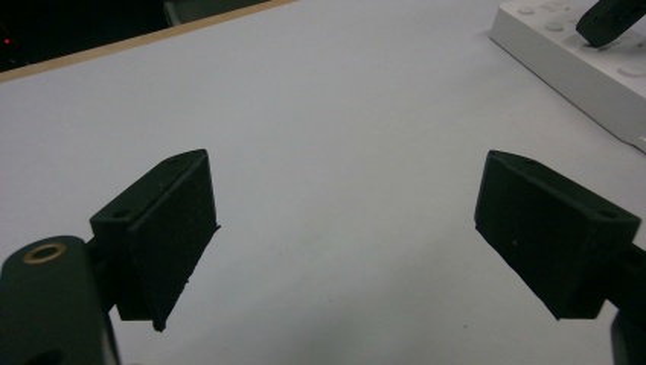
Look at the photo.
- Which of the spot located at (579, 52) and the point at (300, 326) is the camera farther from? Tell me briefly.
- The spot located at (579, 52) is the farther one.
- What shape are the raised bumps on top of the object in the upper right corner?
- Round
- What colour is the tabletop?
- White or pale grey
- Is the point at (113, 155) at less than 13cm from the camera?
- no
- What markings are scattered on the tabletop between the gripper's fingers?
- A few tiny dark specks
